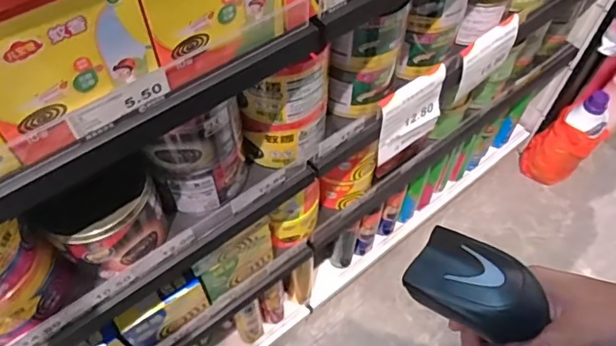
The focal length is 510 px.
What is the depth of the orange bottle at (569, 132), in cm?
153.5
